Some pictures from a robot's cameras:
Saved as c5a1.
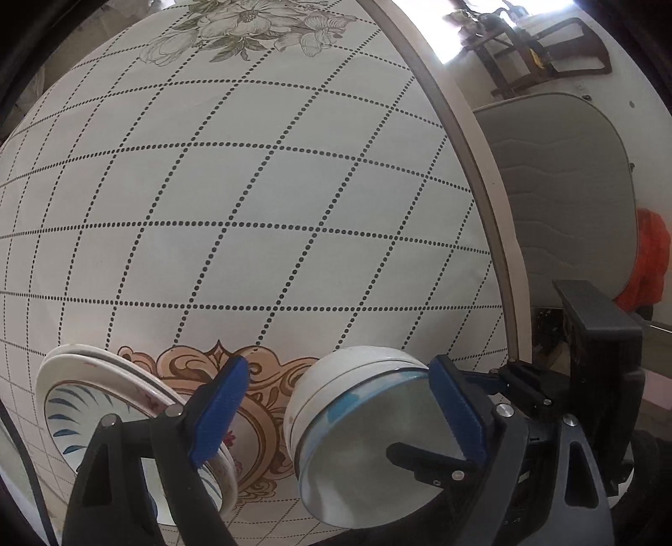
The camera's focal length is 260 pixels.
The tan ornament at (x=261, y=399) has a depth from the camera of 18.7cm.
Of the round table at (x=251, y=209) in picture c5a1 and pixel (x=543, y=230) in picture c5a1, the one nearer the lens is the round table at (x=251, y=209) in picture c5a1.
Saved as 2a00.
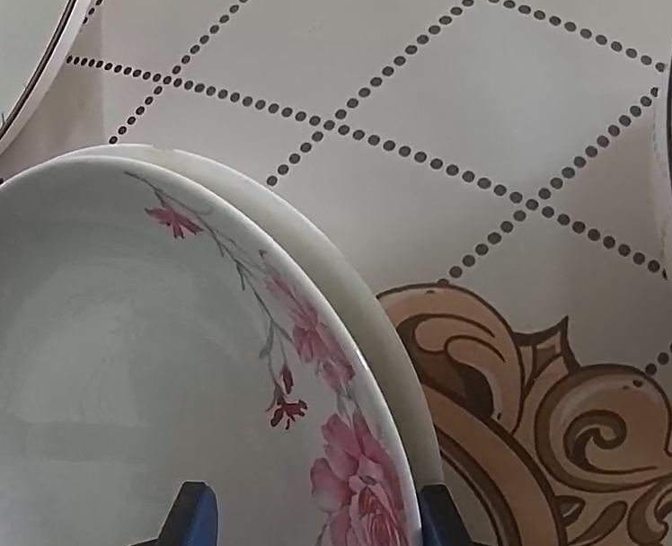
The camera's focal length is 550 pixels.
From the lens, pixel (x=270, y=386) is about 15.0cm away.
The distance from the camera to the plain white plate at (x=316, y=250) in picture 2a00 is 12.4cm.
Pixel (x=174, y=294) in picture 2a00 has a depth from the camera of 15.8cm.
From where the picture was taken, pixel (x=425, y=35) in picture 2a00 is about 15.7cm away.
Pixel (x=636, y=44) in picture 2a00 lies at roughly 13.9cm from the camera.
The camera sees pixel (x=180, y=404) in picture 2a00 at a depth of 16.3cm.
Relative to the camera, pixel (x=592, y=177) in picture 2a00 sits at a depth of 14.3cm.
